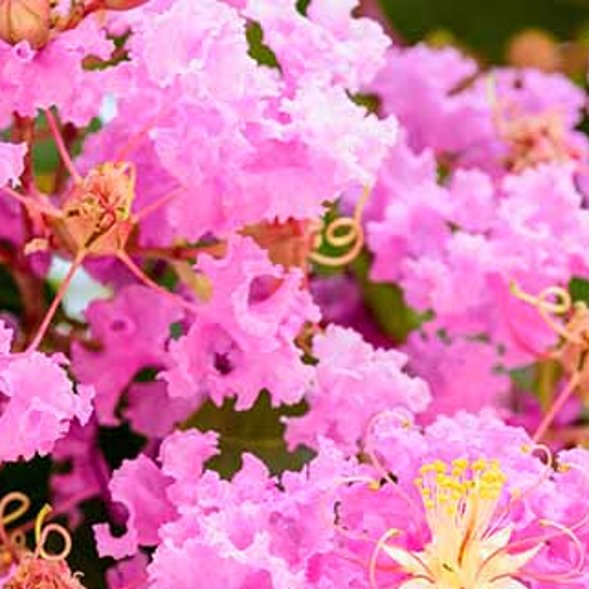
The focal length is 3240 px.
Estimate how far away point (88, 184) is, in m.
0.400
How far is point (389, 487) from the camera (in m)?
0.396
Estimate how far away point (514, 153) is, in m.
0.485
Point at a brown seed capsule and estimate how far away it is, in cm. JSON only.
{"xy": [100, 211], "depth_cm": 40.0}
